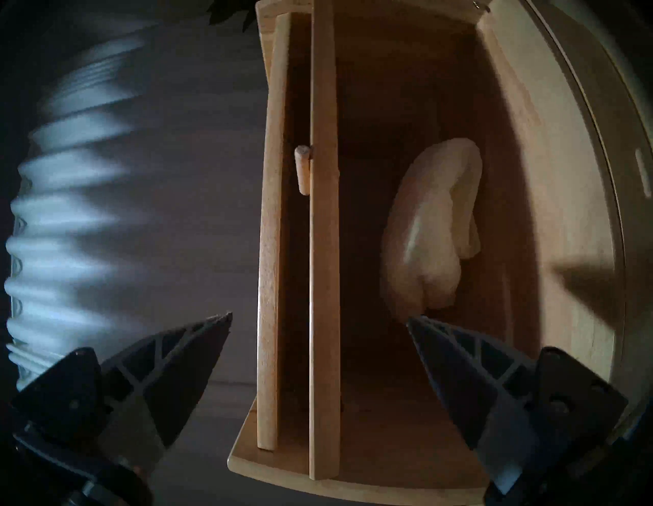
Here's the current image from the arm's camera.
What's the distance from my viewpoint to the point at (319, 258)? Roughly 145 millimetres
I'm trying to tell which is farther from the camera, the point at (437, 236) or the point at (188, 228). The point at (188, 228)
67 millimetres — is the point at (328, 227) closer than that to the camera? No
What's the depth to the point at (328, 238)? Roughly 147 millimetres
